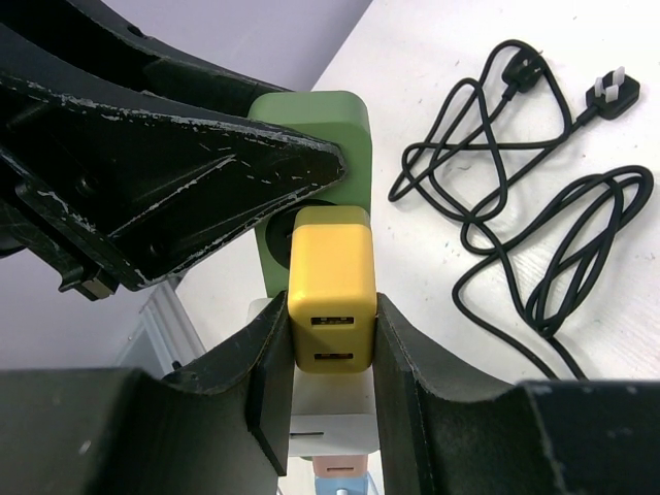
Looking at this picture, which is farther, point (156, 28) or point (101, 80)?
point (156, 28)

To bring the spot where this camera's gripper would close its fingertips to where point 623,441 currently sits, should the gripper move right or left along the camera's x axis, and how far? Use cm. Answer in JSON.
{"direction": "right", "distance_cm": 2.3}

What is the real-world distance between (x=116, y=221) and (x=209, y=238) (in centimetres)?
3.0

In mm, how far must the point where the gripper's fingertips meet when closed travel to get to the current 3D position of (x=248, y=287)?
483

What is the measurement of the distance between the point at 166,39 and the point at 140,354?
517 millimetres

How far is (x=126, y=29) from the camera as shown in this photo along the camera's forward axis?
145 millimetres

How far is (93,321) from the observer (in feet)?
2.293

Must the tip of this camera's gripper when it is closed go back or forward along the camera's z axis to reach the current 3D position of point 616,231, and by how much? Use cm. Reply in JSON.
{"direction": "forward", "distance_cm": 18.0}

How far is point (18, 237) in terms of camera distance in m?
0.127

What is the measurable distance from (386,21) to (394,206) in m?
0.302

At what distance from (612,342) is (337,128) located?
32.6cm

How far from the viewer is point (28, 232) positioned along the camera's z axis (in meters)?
0.125

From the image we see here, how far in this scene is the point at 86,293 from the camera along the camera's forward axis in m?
0.138

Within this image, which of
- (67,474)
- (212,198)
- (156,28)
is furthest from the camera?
(156,28)

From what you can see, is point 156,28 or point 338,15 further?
point 338,15

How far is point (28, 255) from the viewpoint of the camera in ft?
1.890

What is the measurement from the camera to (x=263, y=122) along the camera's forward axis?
13.2cm

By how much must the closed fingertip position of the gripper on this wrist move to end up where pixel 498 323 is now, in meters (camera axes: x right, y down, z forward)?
(0.157, 0.049, 0.242)

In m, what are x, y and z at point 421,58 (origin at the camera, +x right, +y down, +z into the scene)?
(0.110, -0.260, 0.536)

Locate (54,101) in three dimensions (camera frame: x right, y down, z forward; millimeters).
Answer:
(-73, -39, 103)

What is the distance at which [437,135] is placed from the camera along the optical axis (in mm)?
486

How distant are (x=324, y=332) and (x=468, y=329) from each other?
1.059 ft

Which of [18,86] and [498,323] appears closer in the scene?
[18,86]

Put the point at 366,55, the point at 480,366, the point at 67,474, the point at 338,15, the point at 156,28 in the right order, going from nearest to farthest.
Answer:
the point at 67,474 < the point at 480,366 < the point at 156,28 < the point at 366,55 < the point at 338,15

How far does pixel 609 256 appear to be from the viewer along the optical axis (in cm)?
35.2

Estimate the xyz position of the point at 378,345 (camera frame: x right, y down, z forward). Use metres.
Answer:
(0.009, 0.021, 0.093)

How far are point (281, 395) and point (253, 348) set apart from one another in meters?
0.052
